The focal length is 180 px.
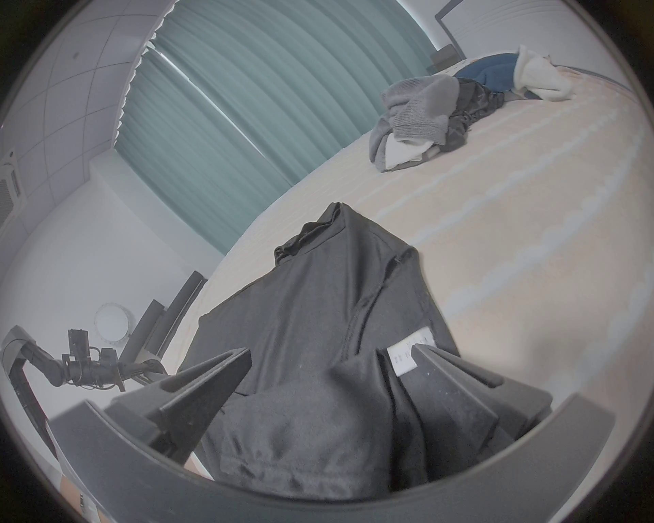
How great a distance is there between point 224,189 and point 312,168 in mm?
1047

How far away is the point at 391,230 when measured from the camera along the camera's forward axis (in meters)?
0.192

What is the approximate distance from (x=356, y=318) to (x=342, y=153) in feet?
3.403

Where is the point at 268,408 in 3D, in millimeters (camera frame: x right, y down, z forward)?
(-51, 129, 124)

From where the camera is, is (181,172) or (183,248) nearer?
(181,172)

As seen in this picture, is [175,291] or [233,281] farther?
[175,291]

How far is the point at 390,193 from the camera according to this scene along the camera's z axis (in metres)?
0.247

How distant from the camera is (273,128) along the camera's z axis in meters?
1.263

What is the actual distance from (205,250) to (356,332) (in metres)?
2.791

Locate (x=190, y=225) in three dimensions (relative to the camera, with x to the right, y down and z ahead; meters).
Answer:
(-1.931, -0.523, 2.116)

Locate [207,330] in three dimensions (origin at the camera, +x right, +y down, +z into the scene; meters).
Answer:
(-0.301, 0.173, 0.378)

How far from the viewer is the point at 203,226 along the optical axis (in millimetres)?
2132

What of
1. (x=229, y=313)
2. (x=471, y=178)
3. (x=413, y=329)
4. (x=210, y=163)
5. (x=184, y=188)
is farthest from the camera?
(x=184, y=188)

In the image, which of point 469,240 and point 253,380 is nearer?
point 469,240

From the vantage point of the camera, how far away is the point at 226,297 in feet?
1.511

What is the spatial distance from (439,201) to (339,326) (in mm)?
168

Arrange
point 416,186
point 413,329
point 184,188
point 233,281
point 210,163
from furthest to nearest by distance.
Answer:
1. point 184,188
2. point 210,163
3. point 233,281
4. point 416,186
5. point 413,329

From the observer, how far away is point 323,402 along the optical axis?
103 mm

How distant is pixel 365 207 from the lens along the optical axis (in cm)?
26.7

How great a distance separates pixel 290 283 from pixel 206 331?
1.039ft

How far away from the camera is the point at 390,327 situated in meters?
0.121

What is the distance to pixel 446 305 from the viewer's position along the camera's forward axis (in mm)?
105

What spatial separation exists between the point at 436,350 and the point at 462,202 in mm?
149
